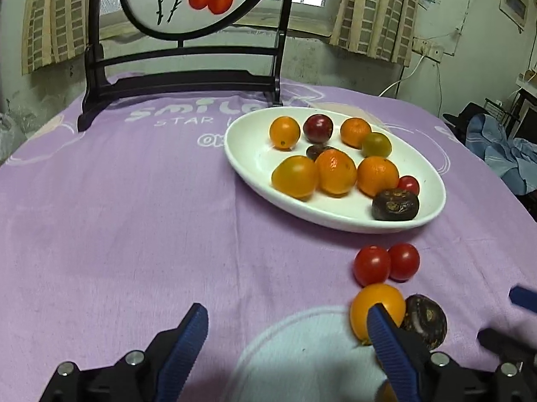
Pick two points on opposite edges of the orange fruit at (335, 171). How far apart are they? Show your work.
Actual size ≈ 4.6 cm
Endpoints: (332, 148), (340, 195)
Apparent size = √((340 - 332)² + (195 - 148)²) = 48 px
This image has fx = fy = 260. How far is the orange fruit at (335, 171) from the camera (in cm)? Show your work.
Depth = focal length · actual size / apparent size = 260 · 4.6 / 48 = 24.9 cm
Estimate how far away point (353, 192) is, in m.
0.261
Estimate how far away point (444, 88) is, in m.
0.990
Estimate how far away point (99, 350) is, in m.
0.121
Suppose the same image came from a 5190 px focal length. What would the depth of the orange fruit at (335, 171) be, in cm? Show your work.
Depth = focal length · actual size / apparent size = 5190 · 4.6 / 48 = 497.4 cm
